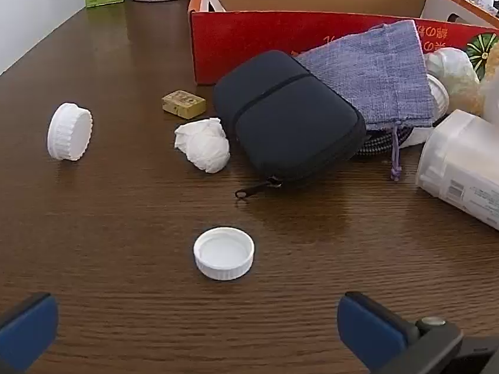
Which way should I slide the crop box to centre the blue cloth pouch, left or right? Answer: right
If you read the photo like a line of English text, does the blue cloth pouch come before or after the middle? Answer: after
